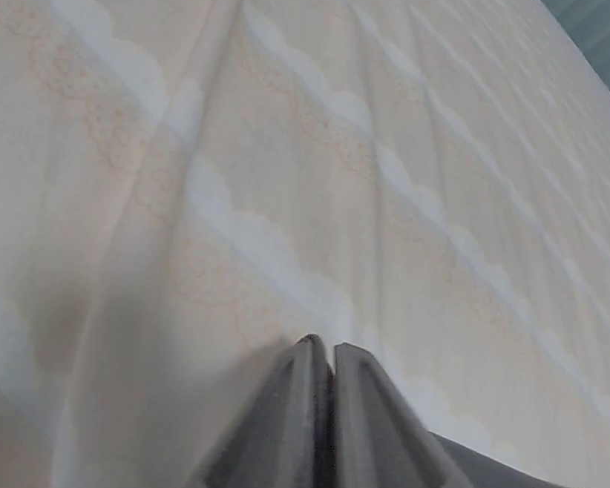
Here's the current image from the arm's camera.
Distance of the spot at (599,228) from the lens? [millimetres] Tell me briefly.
Roughly 314 millimeters from the viewpoint.
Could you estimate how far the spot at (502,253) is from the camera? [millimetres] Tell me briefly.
Maybe 197 millimeters.
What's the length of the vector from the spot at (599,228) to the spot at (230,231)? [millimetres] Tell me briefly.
Around 364 millimeters.
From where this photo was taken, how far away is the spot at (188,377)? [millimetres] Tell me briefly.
96 millimeters, roughly.
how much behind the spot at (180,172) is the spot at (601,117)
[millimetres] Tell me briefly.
It's 468 millimeters deeper.
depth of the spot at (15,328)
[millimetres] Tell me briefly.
The depth is 75 millimeters.
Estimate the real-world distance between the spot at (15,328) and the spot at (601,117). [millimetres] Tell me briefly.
About 832 millimeters.
